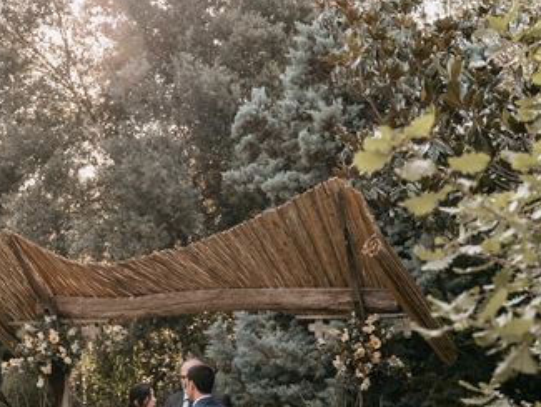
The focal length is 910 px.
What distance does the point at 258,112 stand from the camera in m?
11.0

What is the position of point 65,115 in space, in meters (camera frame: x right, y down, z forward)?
(-3.69, -1.58, 16.22)

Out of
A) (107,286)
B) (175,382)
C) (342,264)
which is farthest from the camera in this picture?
(175,382)

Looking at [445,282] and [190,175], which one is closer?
[445,282]

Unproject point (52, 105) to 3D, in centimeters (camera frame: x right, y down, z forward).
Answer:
(-395, -177, 1630)

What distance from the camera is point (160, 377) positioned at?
13.5 meters

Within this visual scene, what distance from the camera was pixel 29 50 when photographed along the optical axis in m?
16.5

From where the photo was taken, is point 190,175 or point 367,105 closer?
point 367,105

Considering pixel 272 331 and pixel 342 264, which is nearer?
pixel 342 264

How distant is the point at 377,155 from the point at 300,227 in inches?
188

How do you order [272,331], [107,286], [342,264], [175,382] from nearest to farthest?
[342,264] → [107,286] → [272,331] → [175,382]

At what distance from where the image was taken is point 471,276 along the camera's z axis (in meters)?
8.80

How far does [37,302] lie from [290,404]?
2.95 metres

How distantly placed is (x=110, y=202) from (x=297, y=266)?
837cm

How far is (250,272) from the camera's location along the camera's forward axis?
24.0 feet

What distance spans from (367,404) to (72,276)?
295cm

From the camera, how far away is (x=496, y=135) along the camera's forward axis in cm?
633

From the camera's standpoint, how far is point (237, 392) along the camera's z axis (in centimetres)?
1017

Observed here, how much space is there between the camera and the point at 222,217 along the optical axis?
14.8 meters

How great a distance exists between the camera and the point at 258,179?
10.7m

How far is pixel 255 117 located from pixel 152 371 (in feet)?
16.0

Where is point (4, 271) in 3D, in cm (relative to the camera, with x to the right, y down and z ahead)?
(-257, 65, 857)

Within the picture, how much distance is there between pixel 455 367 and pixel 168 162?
6479 mm
